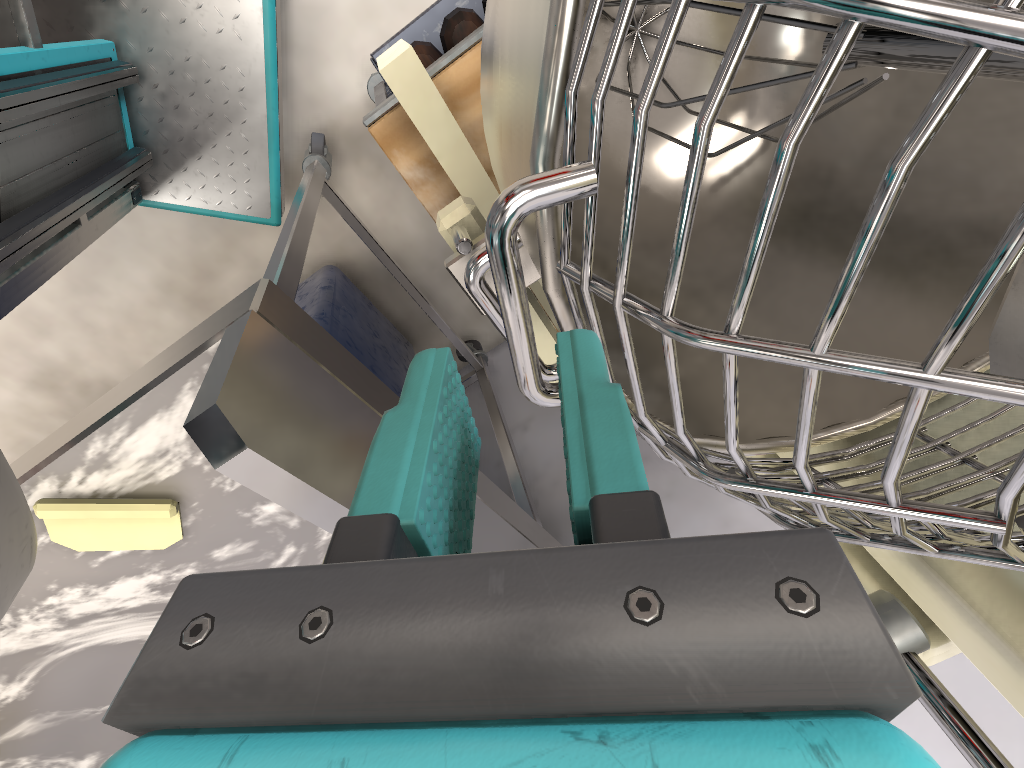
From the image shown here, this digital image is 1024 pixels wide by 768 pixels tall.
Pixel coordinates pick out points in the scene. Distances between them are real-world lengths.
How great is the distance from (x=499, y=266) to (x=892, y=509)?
0.146 m

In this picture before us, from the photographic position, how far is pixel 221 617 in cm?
6.6

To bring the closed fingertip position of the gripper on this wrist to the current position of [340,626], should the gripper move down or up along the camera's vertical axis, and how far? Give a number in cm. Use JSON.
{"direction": "down", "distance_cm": 3.0}

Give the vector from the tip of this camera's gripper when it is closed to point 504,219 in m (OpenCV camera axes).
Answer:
(-0.003, -0.050, 0.004)

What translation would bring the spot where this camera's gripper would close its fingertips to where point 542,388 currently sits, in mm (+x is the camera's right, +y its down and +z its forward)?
(11, -1, 48)

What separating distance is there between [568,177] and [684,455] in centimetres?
12.5

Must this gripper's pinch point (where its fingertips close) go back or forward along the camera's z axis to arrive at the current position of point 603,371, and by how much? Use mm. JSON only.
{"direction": "back", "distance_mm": 28}

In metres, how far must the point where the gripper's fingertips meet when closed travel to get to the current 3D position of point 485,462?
1.141

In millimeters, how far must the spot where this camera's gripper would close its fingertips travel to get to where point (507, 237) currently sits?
46

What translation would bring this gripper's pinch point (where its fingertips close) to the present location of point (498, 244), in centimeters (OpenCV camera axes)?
(-0.5, -4.4, 0.8)

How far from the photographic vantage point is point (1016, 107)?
341 mm

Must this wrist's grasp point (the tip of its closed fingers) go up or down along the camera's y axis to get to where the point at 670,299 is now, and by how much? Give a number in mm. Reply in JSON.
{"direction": "up", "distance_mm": 28}

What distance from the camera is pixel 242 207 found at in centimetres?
101.0

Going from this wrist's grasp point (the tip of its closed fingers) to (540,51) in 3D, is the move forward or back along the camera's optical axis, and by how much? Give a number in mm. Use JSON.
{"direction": "forward", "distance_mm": 51}

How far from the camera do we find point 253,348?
0.382m

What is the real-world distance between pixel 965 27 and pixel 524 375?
5.16 inches

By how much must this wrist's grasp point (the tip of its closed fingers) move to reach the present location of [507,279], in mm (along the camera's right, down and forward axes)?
(-2, -35, 16)

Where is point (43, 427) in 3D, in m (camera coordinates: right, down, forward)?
(-1.350, 0.125, 1.353)

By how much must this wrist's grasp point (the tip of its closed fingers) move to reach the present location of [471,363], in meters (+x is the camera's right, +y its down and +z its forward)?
(-0.118, -0.062, 1.229)

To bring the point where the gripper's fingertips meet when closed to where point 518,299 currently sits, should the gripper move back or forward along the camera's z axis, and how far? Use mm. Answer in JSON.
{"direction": "forward", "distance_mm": 21}
